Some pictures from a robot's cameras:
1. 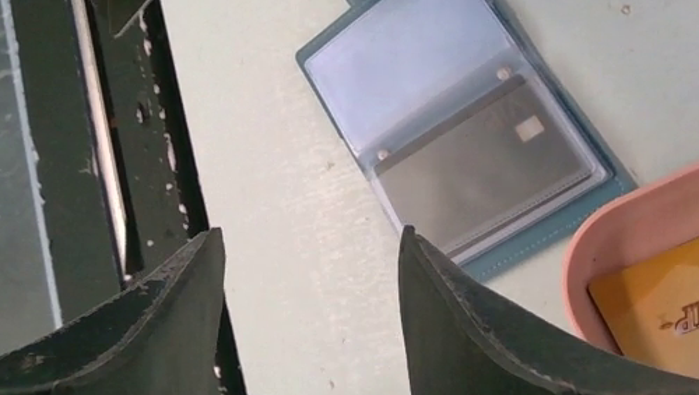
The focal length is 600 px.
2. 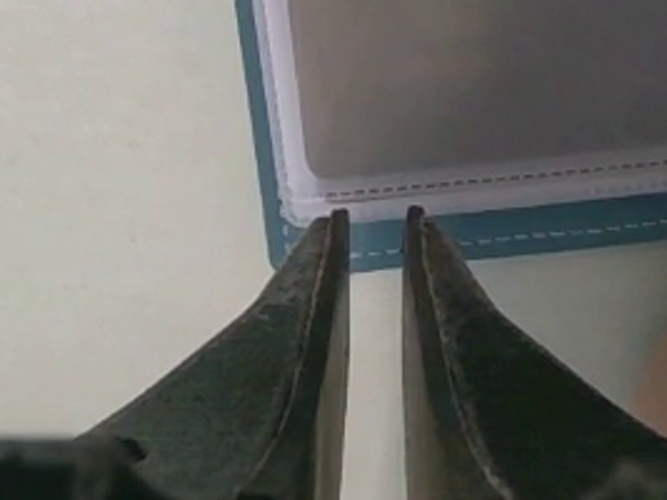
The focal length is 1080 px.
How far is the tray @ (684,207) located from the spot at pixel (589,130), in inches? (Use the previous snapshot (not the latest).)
Around 2.1 inches.
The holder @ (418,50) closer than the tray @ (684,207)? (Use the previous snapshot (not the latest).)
No
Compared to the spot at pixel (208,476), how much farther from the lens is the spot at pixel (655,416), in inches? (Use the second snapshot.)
It's 4.1 inches deeper.
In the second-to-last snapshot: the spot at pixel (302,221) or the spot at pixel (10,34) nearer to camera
The spot at pixel (302,221) sits closer.
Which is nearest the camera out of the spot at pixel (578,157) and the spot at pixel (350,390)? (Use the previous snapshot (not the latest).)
That would be the spot at pixel (578,157).
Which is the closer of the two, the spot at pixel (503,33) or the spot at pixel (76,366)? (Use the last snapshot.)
The spot at pixel (503,33) is closer to the camera.
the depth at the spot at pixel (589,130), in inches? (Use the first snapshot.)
Somewhere near 11.0 inches.
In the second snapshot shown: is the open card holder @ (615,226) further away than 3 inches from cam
Yes
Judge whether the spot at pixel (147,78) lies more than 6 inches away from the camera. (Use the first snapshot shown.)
Yes
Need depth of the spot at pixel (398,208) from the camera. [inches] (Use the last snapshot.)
Close to 6.4 inches.
